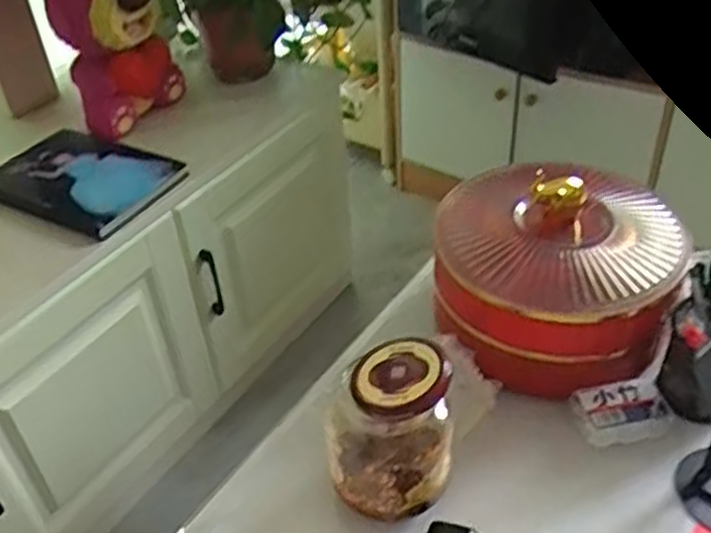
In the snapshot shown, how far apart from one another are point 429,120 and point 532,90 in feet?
1.091

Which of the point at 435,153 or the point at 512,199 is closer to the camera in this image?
the point at 512,199

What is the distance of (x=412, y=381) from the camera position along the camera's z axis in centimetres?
60.9

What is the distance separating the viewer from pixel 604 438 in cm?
71.8

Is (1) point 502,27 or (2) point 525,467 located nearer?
(2) point 525,467

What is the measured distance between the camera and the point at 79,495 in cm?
110.2

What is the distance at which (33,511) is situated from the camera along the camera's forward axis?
1.028 metres

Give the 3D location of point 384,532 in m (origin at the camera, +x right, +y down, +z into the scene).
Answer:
(0.025, 0.233, 0.668)

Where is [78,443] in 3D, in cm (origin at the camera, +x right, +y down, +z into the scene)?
(-38.9, 24.9, 107.2)

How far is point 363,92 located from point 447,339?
1.203 meters

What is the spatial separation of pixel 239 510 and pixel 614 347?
0.379m

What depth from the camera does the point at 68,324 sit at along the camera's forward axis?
96.8 cm

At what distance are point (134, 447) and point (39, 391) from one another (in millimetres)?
237

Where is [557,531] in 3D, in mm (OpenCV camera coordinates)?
(178, 233, 671)

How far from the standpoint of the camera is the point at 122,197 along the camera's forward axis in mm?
1002

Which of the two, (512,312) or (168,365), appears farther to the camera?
(168,365)

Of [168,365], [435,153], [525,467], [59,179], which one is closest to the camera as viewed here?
[525,467]

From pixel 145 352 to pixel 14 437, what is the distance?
0.695ft

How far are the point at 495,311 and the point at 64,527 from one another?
0.736m

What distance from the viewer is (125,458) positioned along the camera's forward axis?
3.808 feet

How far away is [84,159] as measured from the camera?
1070mm

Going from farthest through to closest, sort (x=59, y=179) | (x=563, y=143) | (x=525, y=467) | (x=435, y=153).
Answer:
(x=435, y=153)
(x=563, y=143)
(x=59, y=179)
(x=525, y=467)

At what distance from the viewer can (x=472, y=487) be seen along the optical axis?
0.698 m
